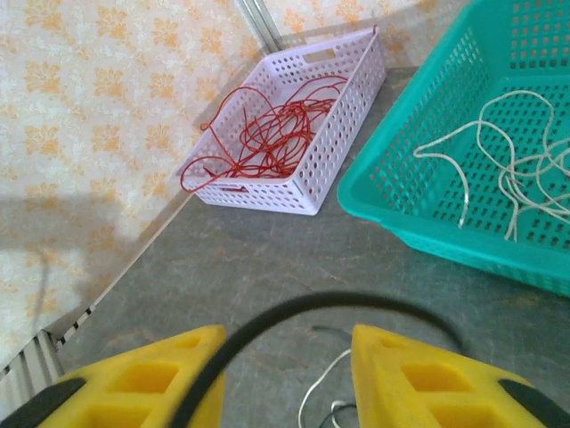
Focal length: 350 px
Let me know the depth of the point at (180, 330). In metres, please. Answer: 0.455 m
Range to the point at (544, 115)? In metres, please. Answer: 0.391 m
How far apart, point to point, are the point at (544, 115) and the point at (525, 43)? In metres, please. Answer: 0.101 m
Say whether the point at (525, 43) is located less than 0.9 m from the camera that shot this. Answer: Yes
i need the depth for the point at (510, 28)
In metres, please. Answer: 0.420 m
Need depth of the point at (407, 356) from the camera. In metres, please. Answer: 0.072 m
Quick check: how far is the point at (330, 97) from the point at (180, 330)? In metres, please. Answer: 0.456 m
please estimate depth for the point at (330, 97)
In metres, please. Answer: 0.628 m
